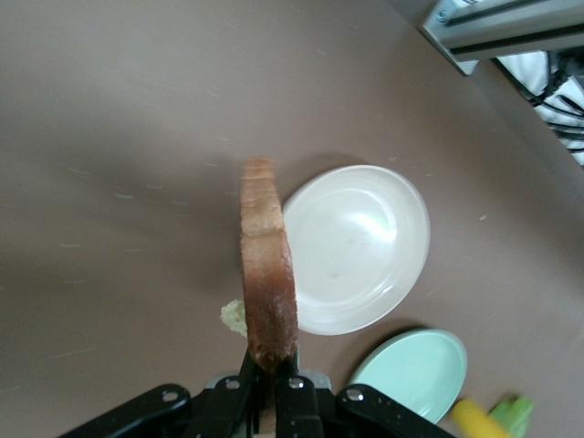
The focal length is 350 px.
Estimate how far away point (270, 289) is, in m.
0.122
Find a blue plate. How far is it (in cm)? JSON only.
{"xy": [418, 369], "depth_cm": 51.8}
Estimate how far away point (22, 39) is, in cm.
25.7
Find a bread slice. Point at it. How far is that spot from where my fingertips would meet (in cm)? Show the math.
Where the fingertips would meet: pixel (272, 356), depth ≈ 16.4 cm
Bread slice: pixel (266, 259), depth ≈ 12.6 cm
Ahead = object depth - fingertip depth = 12.6 - 16.4 = -3.8 cm
Right of the fingertips ≈ 0.0 cm
Down from the fingertips ≈ -4.9 cm
Distance = sqrt(ahead^2 + right^2 + down^2) = sqrt((-3.8)^2 + 0.0^2 + (-4.9)^2) = 6.2 cm
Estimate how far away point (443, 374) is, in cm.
53.9
